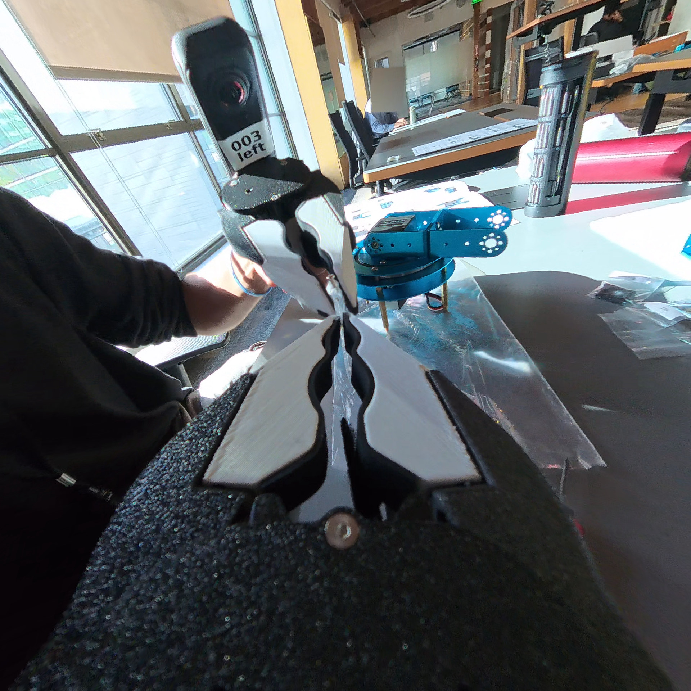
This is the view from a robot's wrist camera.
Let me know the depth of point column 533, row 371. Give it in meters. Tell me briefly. From where the picture was taken, point column 533, row 371 is about 0.237 meters away.
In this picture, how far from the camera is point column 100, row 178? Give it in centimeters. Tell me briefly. The depth of point column 100, row 178 is 174.0 centimeters.
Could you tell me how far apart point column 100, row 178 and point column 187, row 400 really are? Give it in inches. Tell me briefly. distance from point column 100, row 178 to point column 187, row 400 is roughly 80.8 inches
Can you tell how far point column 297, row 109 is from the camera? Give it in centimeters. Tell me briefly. Point column 297, row 109 appears at a camera distance of 415.6 centimeters.
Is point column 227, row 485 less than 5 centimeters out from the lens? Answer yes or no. no
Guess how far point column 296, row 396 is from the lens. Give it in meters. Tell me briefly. From the viewpoint of this photo, point column 296, row 396 is 0.086 meters away.
